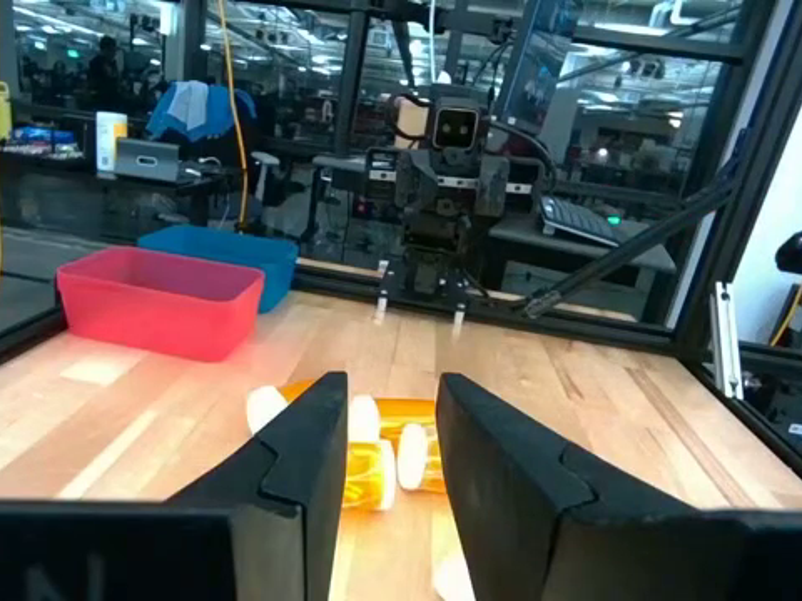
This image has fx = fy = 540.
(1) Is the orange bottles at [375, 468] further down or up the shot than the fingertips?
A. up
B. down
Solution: B
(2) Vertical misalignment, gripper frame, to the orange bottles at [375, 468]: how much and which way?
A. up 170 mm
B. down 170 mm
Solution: B
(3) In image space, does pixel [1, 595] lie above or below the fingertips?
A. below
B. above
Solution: A
